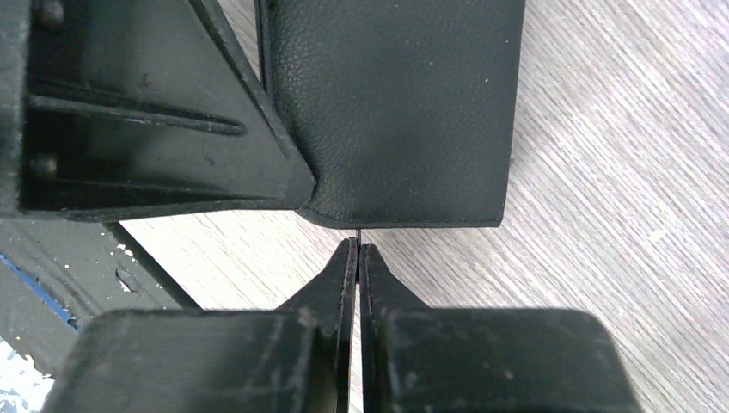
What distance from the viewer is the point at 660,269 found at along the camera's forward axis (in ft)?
0.53

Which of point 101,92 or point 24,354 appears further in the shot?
point 24,354

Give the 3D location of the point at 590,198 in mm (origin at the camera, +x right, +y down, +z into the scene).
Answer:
(96, -4, 159)

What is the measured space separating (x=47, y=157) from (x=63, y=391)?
7.0 cm

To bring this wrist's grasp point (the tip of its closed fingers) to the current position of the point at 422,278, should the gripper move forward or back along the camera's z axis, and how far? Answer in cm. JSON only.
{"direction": "forward", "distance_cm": 2.7}

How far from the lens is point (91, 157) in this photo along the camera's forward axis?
0.276 ft

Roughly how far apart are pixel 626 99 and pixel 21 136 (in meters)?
0.19

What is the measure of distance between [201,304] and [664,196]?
0.22 meters

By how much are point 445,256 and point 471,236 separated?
0.01 meters

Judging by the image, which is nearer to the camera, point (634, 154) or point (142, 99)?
point (142, 99)

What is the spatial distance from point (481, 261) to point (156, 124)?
13.9 cm

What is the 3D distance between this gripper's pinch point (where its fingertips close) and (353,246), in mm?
15

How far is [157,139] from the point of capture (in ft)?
0.30

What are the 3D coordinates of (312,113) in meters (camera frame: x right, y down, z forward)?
(-0.018, -0.031, 0.121)

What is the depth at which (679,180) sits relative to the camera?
15.2 centimetres

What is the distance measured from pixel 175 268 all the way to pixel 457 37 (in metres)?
0.17

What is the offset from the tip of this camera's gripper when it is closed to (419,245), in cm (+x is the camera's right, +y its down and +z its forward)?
(2.7, 0.1, 2.4)

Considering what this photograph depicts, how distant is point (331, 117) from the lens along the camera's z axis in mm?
122

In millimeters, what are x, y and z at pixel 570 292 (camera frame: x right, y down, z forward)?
(93, 39, 168)

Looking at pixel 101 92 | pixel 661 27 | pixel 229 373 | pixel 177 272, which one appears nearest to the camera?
pixel 229 373

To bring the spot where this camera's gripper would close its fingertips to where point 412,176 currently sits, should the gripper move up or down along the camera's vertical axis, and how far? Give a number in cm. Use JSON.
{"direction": "up", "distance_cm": 2.8}

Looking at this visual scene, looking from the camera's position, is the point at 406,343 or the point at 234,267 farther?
the point at 234,267

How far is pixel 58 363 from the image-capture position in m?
0.21

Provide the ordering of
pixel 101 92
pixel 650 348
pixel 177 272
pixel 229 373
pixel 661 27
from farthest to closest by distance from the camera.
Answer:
1. pixel 177 272
2. pixel 650 348
3. pixel 661 27
4. pixel 101 92
5. pixel 229 373

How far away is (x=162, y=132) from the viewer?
0.303 feet

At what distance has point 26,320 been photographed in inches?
8.35

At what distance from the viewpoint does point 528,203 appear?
163 mm
